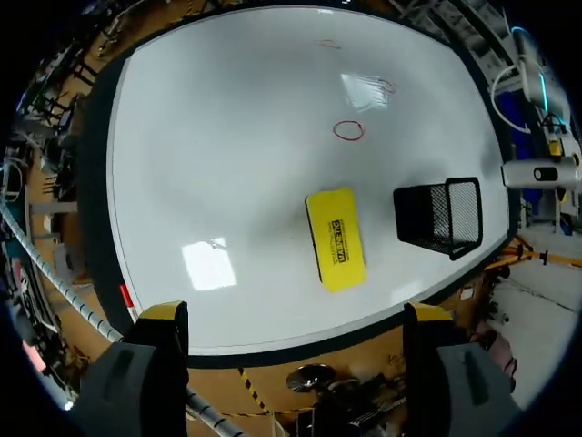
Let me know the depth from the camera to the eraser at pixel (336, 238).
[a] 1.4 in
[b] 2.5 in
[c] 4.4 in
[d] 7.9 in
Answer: d
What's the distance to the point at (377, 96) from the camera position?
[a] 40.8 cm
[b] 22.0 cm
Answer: b
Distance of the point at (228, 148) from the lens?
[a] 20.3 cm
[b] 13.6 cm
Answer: a
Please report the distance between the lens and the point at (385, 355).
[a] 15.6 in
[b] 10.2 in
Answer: b
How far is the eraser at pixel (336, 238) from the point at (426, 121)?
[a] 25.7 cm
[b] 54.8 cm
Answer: a
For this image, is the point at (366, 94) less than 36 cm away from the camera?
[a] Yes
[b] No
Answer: a
